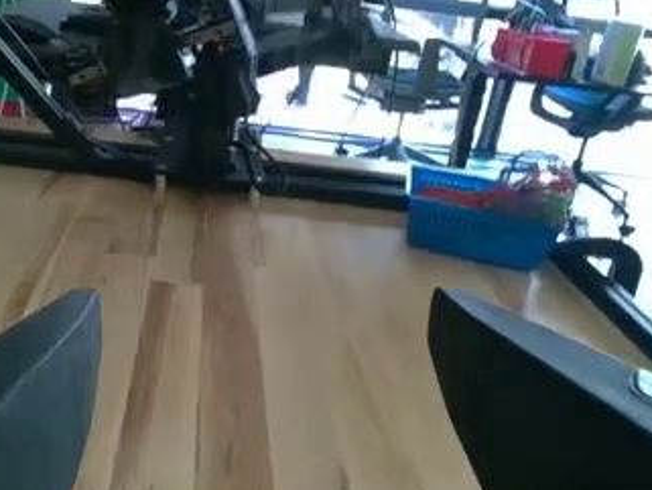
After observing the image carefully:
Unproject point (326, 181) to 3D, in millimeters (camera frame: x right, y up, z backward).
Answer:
(-3, 76, -795)

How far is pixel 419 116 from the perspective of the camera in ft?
11.72

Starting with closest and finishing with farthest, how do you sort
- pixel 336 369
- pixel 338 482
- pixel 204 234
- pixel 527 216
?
pixel 338 482 < pixel 336 369 < pixel 204 234 < pixel 527 216

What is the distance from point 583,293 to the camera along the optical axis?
69.0cm

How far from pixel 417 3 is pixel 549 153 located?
3.474ft

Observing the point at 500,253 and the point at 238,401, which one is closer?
the point at 238,401

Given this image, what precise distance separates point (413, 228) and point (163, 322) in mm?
309

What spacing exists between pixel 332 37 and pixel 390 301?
391 millimetres

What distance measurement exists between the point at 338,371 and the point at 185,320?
12.0cm

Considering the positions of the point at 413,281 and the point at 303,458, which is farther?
the point at 413,281

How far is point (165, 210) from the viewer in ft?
2.20

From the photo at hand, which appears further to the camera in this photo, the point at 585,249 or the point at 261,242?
the point at 585,249

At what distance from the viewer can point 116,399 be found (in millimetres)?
404

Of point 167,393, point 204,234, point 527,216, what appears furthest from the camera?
point 527,216

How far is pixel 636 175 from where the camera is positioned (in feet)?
13.12

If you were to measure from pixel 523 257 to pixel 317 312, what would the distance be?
25.6cm

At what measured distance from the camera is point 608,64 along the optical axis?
2437mm

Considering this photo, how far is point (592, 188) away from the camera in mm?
3738

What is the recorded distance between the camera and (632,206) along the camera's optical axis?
3.81 meters

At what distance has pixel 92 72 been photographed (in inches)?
23.07

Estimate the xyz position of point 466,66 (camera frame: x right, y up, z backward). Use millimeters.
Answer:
(603, 790, -2991)

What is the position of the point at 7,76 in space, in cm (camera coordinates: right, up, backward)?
(-35.4, 18.7, -67.6)

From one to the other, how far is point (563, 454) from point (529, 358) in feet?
0.04
